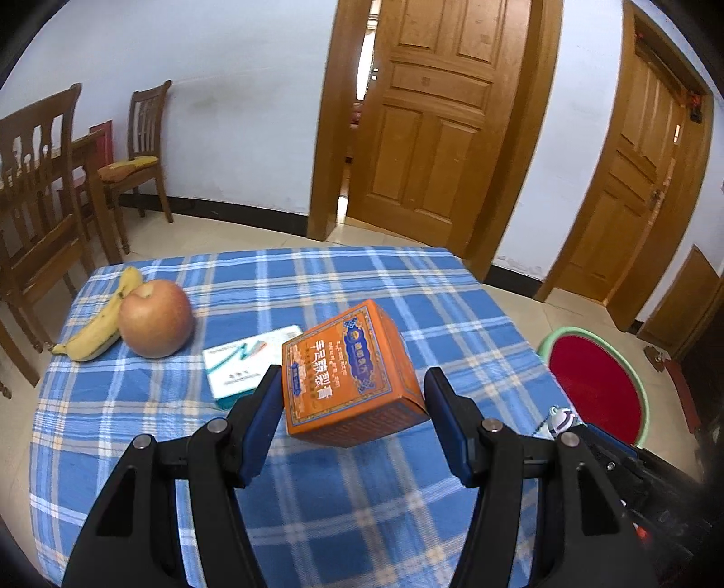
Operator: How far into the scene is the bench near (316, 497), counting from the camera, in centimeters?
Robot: 14.9 centimeters
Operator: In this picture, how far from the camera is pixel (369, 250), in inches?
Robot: 15.5 inches
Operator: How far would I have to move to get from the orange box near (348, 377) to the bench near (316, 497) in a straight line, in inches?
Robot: 4.7 inches
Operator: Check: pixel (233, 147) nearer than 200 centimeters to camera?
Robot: Yep
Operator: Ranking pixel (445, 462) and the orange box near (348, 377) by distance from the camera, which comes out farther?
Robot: Pixel (445, 462)
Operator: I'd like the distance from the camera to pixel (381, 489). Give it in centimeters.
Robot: 16.1 centimeters
